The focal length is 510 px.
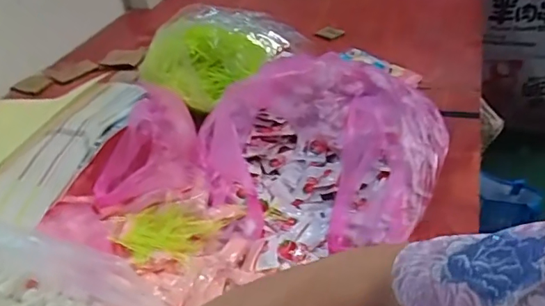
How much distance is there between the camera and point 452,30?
1235mm

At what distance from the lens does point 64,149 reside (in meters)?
0.690

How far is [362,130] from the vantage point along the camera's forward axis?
2.277 ft

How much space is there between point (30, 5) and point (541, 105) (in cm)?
169.1

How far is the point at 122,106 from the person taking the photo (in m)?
0.766

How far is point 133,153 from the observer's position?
0.693 metres

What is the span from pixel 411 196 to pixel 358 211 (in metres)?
0.064

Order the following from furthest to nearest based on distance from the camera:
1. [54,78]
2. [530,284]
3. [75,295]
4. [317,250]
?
[54,78] → [317,250] → [75,295] → [530,284]

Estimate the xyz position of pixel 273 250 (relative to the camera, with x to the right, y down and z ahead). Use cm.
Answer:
(0.2, 11.0, 57.2)

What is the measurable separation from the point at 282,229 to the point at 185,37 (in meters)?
0.404

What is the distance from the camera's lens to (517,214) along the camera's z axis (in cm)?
105.2

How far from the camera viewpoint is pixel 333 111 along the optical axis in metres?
0.729

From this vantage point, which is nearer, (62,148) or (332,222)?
(332,222)

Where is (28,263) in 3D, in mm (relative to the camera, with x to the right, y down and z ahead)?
(-249, 113, 515)

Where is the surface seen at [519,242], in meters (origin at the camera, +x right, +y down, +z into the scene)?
(0.131, 0.047, 0.270)

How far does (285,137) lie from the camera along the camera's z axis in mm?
737

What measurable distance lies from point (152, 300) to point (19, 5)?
2.821 ft

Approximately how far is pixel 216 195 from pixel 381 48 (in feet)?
2.378

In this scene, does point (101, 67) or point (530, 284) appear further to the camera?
point (101, 67)

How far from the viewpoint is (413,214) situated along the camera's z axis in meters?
0.585

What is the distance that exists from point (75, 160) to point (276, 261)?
12.04 inches

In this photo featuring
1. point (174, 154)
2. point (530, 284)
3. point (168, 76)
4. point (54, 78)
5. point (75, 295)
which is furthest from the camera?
point (54, 78)

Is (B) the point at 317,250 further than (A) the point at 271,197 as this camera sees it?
No
